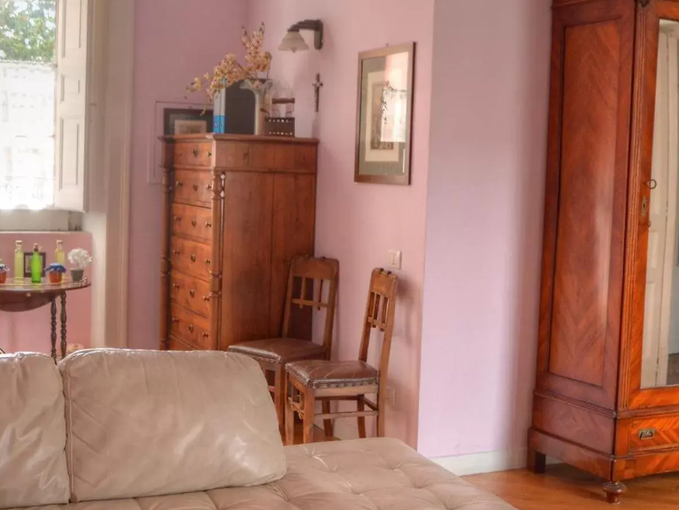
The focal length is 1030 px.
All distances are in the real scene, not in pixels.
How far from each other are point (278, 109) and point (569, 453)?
274cm

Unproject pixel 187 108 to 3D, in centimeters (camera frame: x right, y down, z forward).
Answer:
(-101, -97, 683)

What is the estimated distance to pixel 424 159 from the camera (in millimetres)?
4812

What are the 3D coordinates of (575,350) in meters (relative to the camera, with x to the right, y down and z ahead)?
(1.11, 0.45, 4.83)

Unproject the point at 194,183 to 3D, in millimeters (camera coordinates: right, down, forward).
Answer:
(-852, -420, 6065)

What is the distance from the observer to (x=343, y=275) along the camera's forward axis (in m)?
5.62

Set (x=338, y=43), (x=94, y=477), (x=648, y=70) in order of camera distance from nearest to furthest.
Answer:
(x=94, y=477) < (x=648, y=70) < (x=338, y=43)

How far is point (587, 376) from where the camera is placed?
15.6ft

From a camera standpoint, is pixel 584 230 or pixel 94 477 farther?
pixel 584 230

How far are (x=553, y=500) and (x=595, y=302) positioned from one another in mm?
918

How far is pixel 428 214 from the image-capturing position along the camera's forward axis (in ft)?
15.8

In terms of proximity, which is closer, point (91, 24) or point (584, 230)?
point (584, 230)

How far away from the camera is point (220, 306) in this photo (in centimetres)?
569

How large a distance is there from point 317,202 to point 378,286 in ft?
3.40

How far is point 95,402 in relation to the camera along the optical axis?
301 cm

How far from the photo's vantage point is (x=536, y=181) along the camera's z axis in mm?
5062

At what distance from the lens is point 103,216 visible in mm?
6782

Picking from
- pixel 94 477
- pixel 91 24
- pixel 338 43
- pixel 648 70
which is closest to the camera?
pixel 94 477

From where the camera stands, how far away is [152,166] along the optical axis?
678cm

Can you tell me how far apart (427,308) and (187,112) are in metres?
2.72

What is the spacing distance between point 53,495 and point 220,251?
9.55 ft

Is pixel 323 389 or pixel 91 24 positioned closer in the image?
pixel 323 389

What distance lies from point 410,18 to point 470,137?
64 centimetres
